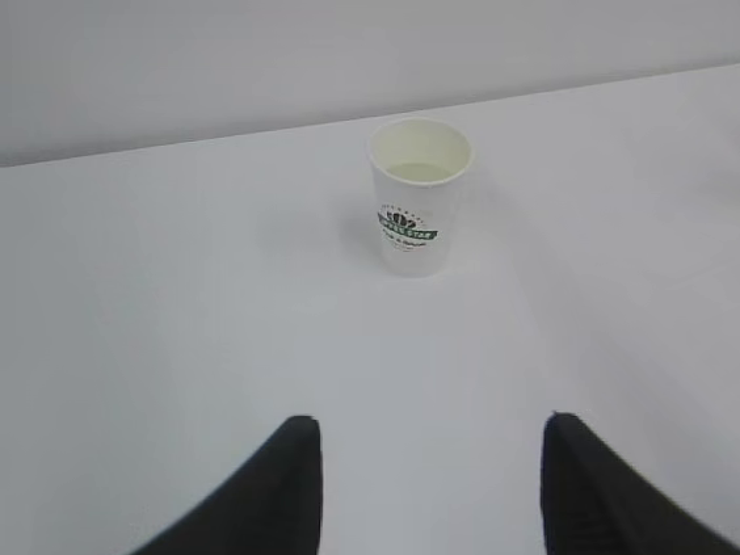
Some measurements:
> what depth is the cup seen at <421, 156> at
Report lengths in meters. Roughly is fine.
That's 0.48 meters.
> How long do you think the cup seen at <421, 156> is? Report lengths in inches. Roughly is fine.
Roughly 4 inches at its longest.
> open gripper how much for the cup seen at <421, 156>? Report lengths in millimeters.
It measures about 58 millimeters.
